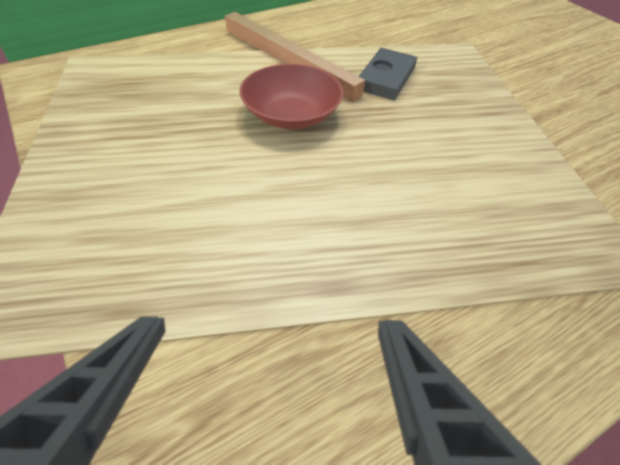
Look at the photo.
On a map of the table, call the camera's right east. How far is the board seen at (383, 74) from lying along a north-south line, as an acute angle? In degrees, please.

Around 23°

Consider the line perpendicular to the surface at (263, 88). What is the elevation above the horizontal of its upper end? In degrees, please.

Around 43°

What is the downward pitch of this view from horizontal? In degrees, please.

Around 50°

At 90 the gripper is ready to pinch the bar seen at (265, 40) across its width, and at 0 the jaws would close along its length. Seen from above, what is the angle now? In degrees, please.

Around 44°

